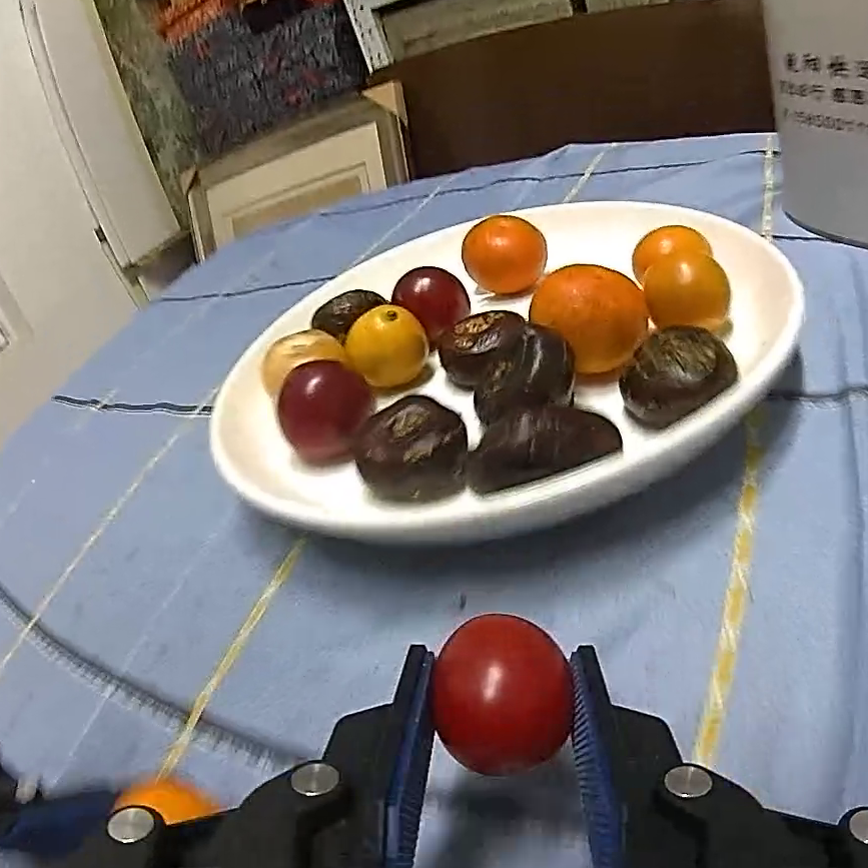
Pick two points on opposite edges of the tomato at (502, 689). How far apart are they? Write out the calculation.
Physical span ≈ 3.1 cm
Edges: (502, 615), (502, 774)
Span in pixels = 774 − 615 = 159 px
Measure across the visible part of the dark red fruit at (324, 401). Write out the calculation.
Physical span ≈ 3.8 cm
Edges: (297, 452), (344, 366)
Span in pixels = √((344 − 297)² + (452 − 366)²) = 98 px
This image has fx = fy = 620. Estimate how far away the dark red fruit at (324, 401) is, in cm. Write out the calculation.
Distance from the camera = focal length × physical span / span in pixels = 620 × 3.8 / 98 = 24.0 cm
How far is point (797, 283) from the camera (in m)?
0.203
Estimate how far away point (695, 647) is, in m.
0.156
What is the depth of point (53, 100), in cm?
88.7
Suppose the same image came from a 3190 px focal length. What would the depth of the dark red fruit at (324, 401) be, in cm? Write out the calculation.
Distance from the camera = focal length × physical span / span in pixels = 3190 × 3.8 / 98 = 123.7 cm
